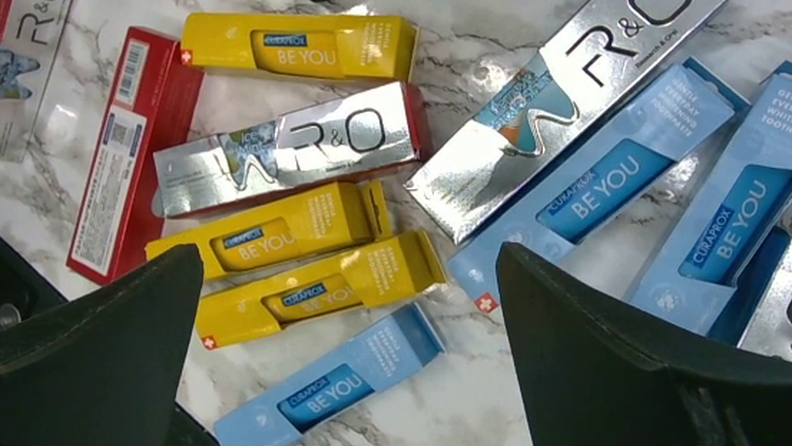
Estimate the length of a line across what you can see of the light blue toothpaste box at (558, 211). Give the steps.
True span ≈ 16.6 cm
Opposite edges: (465, 290), (717, 79)
Span in pixels = sqrt((717 - 465)^2 + (290 - 79)^2) = 329 px
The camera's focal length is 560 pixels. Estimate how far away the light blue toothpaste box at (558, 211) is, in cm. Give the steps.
Depth = focal length * true span / span in pixels = 560 * 16.6 / 329 = 28.3 cm
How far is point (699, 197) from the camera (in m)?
0.269
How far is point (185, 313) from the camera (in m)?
0.135
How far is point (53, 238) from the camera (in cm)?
48.7
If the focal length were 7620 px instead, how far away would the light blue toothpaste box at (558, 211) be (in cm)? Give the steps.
Depth = focal length * true span / span in pixels = 7620 * 16.6 / 329 = 384.5 cm
